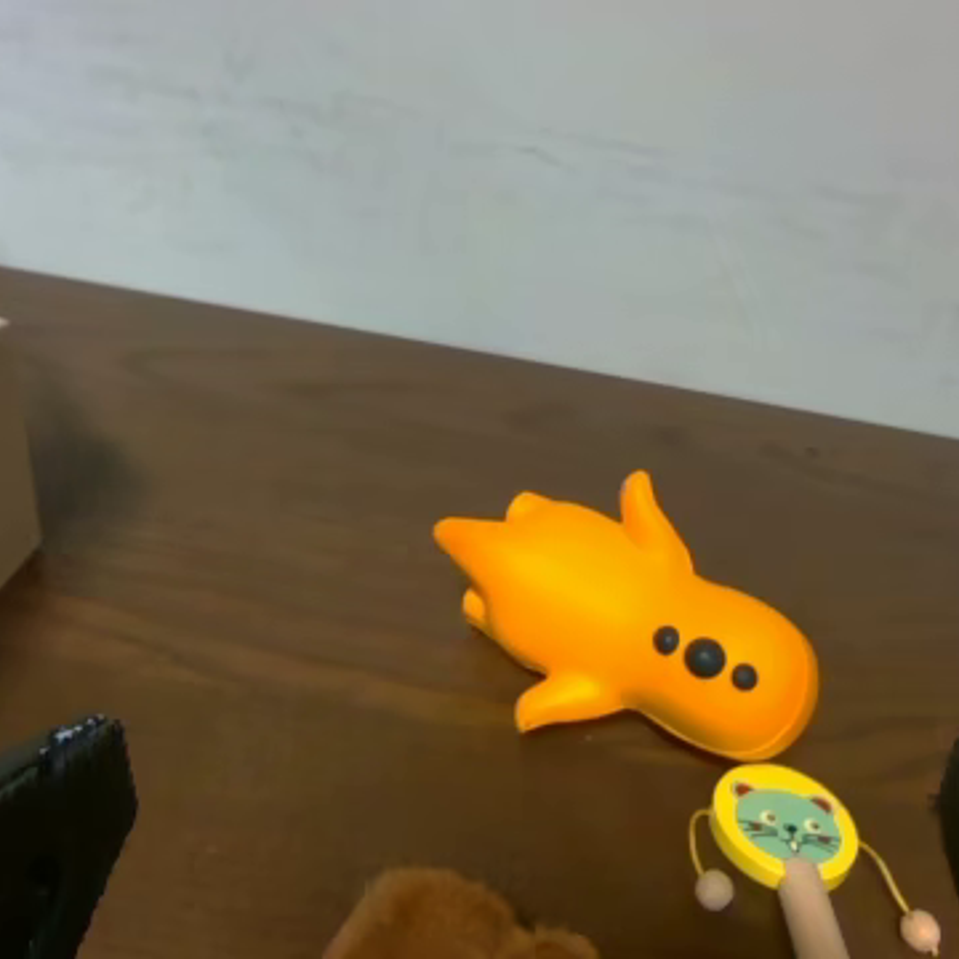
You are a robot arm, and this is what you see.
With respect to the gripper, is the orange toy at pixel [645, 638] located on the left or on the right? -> right
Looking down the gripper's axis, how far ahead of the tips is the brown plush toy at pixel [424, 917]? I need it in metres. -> 0.064 metres
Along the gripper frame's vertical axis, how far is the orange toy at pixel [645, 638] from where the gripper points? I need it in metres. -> down: 0.106 metres
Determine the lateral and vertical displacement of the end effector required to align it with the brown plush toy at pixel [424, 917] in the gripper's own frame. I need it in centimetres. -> left: 2.4 centimetres, down: 10.1 centimetres
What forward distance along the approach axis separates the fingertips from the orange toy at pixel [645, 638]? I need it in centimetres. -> 18.1 centimetres
